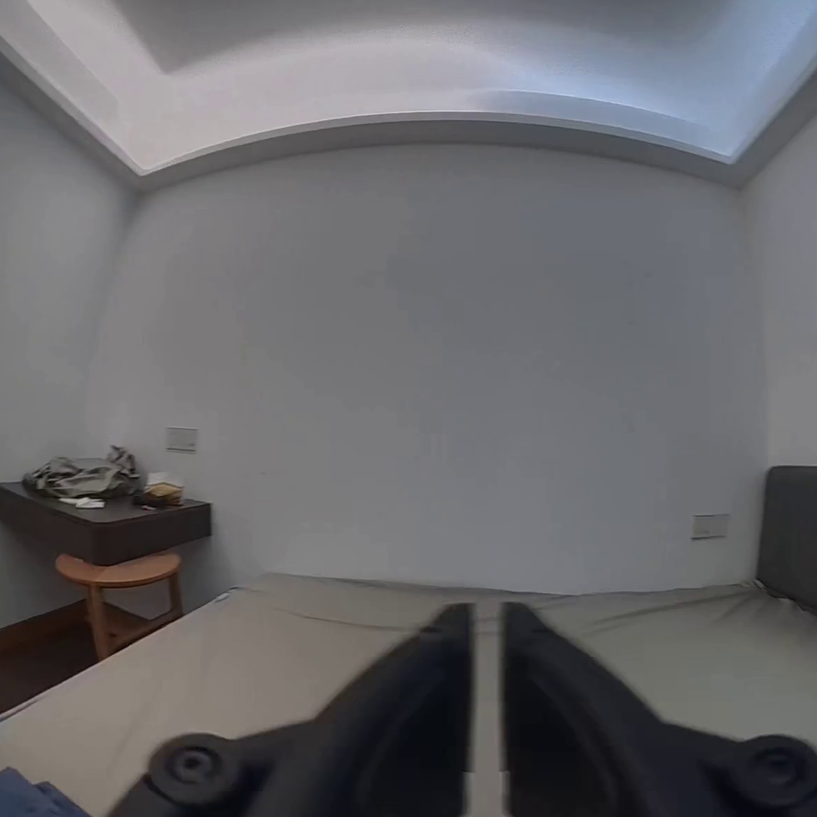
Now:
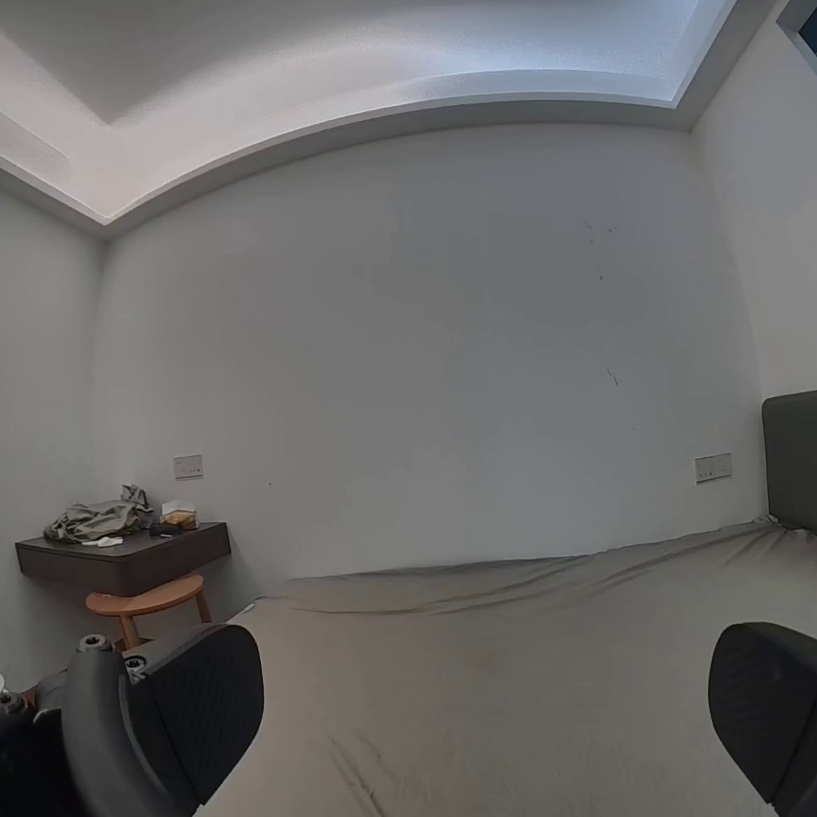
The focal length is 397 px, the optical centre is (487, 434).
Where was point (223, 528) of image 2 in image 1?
[207, 509]
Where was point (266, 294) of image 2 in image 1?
[291, 277]
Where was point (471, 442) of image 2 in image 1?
[476, 465]
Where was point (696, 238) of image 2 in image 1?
[729, 297]
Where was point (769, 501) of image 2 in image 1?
[758, 566]
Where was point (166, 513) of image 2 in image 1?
[152, 484]
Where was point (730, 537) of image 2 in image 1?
[717, 598]
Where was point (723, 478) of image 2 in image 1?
[717, 537]
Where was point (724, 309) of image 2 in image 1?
[745, 372]
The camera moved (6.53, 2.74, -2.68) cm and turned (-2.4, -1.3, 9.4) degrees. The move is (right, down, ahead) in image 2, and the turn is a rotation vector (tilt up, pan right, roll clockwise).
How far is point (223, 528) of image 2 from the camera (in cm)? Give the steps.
Same point in image 1: (207, 509)
Lens distortion: too large to triangulate
Depth ≈ 139.6 cm
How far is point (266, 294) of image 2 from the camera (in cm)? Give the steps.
Same point in image 1: (291, 277)
Lens distortion: too large to triangulate
Depth ≈ 142.9 cm
